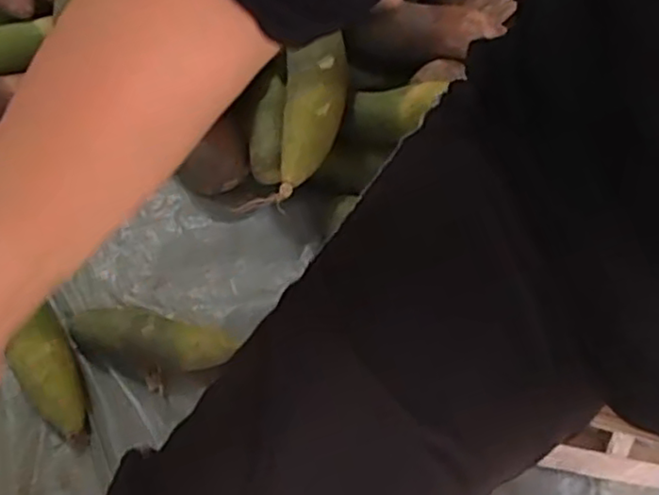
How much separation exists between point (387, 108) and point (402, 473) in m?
0.433

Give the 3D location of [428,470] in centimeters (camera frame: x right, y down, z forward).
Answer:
(4.3, 9.8, 29.8)

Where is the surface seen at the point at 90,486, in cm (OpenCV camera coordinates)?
(-21.9, 22.0, 59.3)

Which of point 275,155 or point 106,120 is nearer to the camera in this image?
point 106,120

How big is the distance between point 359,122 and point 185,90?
42.9 cm

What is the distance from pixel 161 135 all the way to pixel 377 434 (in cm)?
15.7

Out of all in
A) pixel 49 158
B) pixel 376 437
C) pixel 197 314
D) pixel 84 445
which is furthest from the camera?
pixel 197 314

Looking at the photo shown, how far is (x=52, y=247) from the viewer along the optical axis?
235 mm

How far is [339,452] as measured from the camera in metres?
0.282

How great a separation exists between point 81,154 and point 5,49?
615mm

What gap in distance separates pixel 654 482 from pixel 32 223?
620 millimetres

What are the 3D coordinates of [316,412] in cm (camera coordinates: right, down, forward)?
(-0.6, 7.5, 30.2)

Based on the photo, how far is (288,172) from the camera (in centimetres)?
65.8

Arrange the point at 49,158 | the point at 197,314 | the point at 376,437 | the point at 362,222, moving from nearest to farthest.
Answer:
the point at 49,158 → the point at 376,437 → the point at 362,222 → the point at 197,314

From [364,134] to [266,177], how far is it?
111 millimetres

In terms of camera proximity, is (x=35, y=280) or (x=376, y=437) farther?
(x=376, y=437)

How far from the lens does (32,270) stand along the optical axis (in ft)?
0.755

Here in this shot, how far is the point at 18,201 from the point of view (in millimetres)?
221

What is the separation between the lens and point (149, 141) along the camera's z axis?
25.7 centimetres

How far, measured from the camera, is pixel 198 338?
0.636 meters

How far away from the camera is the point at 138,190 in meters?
0.264

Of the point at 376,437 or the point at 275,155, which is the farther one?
the point at 275,155

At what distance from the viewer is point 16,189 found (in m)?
0.220
